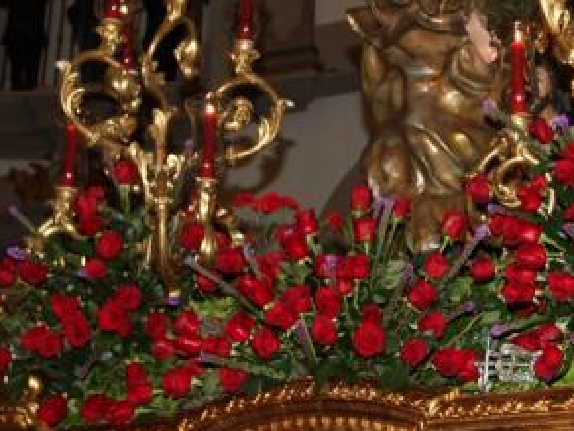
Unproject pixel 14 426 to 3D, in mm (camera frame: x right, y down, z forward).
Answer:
(-664, 514, 3580)

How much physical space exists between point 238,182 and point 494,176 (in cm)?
724

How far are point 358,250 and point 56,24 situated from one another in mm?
10843

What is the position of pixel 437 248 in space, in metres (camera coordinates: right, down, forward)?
(0.36, 0.08, 3.35)

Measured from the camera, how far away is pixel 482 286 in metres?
3.20

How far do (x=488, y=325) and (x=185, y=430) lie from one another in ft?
2.36

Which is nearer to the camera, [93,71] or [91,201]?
[91,201]

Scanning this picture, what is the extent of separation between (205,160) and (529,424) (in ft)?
4.46

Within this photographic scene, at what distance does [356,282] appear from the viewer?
325 cm

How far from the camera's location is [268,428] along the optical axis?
10.2 feet

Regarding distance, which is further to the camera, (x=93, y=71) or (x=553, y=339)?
(x=93, y=71)

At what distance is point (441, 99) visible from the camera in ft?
14.8

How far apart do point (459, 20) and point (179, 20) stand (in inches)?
41.8

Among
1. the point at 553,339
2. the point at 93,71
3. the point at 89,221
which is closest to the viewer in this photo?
the point at 553,339

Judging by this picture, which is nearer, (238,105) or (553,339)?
(553,339)

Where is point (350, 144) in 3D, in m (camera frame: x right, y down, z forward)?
(0.47, -0.52, 10.29)

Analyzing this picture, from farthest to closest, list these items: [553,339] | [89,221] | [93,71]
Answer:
[93,71] → [89,221] → [553,339]

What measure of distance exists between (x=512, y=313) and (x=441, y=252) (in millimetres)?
262

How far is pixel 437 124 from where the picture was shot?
14.8 ft

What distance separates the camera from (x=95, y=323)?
11.9 feet

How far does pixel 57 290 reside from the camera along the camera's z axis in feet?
12.2

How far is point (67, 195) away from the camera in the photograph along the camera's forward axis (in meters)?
3.83

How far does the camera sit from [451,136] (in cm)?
447
